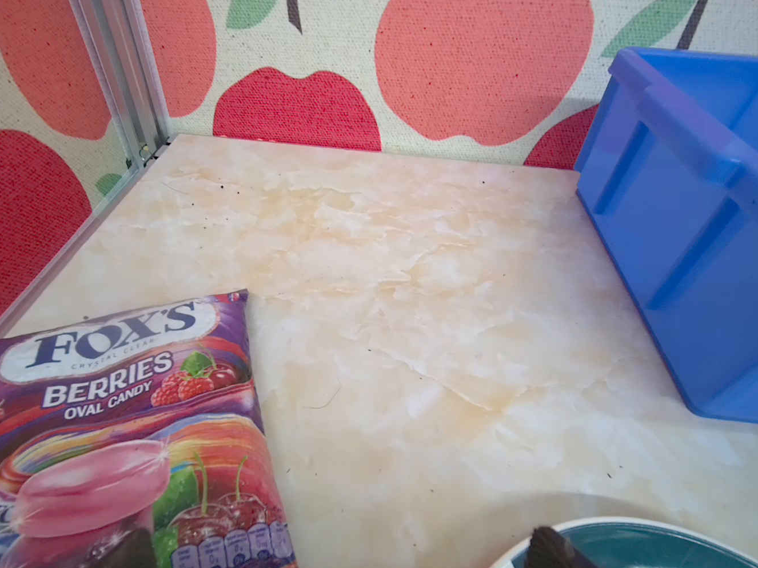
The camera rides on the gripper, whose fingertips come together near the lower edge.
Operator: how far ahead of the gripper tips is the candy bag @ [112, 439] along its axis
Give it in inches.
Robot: About 2.2 in, forward only.
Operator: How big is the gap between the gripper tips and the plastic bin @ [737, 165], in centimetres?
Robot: My estimate: 22.7 cm.
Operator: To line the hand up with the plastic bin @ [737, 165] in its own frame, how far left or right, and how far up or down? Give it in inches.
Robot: Move the gripper 7.1 in to the right and 2.8 in up.
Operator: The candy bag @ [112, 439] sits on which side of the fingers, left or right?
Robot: Left, that's it.
